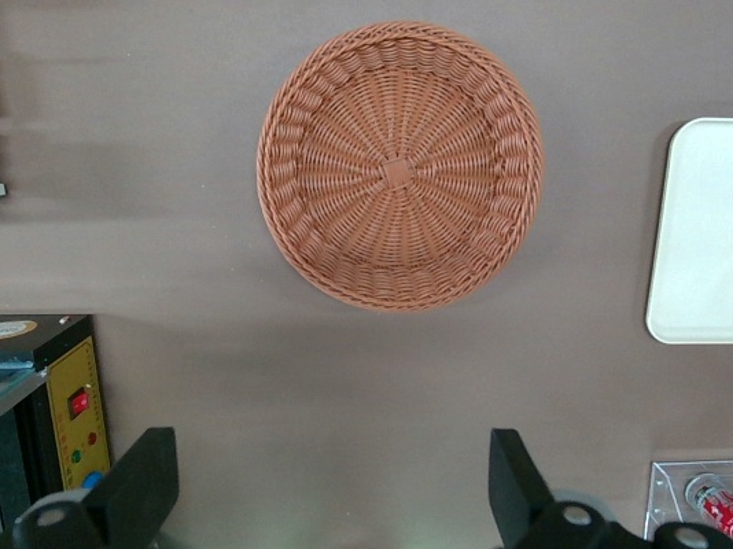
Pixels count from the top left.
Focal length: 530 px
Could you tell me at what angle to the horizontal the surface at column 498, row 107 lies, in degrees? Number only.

62

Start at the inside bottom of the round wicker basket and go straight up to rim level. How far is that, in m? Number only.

0.044

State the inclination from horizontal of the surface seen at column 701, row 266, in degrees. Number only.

0

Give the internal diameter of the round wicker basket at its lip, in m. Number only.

0.274

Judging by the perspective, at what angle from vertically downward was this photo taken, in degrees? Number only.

14

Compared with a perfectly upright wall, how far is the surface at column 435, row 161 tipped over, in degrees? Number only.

88

